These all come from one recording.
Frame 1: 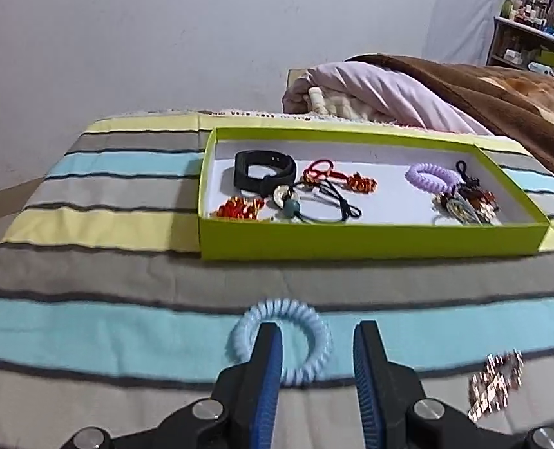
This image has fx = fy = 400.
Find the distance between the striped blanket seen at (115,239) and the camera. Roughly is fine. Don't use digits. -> Twenty-seven centimetres.
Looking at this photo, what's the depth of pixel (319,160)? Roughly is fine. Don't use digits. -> Thirty-five centimetres.
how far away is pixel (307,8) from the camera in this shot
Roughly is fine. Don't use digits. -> One hundred thirty-two centimetres.
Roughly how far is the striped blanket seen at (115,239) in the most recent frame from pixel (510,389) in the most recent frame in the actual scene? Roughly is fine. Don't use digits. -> Twenty-seven centimetres.
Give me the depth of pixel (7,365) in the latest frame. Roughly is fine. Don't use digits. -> Seventeen centimetres.
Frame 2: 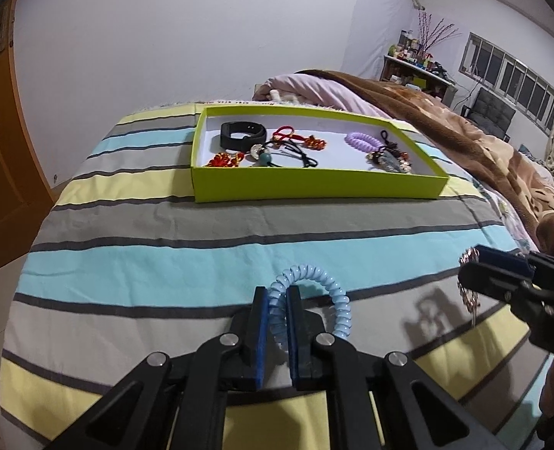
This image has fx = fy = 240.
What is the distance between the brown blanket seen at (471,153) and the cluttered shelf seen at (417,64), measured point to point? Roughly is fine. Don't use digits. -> One hundred eighty-eight centimetres.
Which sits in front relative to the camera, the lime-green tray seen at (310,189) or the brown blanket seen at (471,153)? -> The lime-green tray.
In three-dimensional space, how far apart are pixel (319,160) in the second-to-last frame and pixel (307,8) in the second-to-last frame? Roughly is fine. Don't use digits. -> One hundred twenty-three centimetres.
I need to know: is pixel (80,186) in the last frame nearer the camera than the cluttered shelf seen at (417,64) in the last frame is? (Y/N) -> Y.
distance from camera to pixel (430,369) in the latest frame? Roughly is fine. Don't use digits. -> Eleven centimetres.
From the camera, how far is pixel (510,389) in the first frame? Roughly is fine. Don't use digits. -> Eighteen centimetres.
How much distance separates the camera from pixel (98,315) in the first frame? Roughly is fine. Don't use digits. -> Twenty-one centimetres.
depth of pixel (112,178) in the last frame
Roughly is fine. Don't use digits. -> Twenty centimetres.
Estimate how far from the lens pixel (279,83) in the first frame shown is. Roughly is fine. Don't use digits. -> One hundred forty-five centimetres.
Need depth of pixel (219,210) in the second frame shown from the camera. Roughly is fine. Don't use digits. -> Eighteen centimetres.
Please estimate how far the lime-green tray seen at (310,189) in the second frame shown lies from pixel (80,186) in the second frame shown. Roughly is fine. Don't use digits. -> Twenty-three centimetres.
